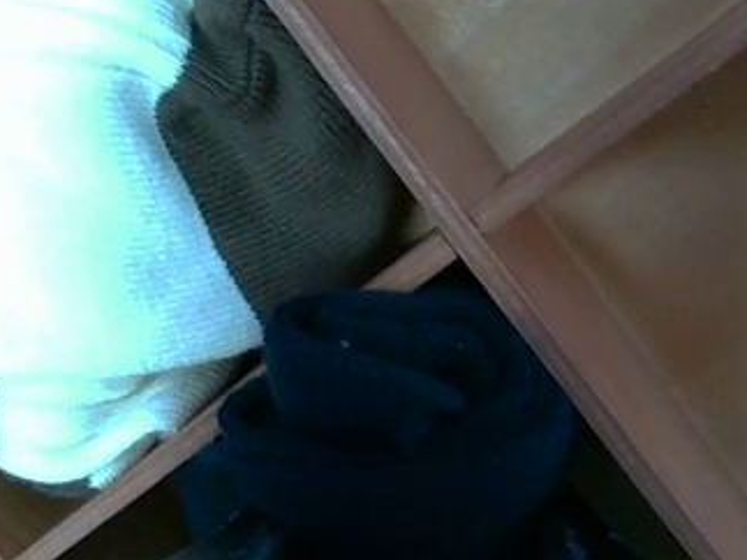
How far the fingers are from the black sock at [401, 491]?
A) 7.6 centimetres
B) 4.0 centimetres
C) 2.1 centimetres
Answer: B
